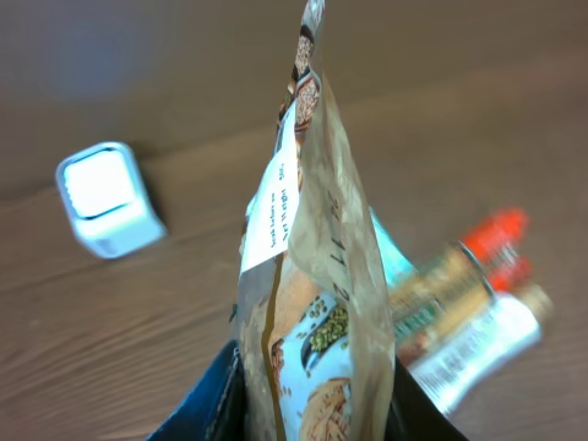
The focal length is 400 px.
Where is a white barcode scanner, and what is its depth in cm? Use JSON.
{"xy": [116, 224], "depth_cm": 48.4}
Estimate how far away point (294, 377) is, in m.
0.072
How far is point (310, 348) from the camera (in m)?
0.071
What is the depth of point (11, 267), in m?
0.556
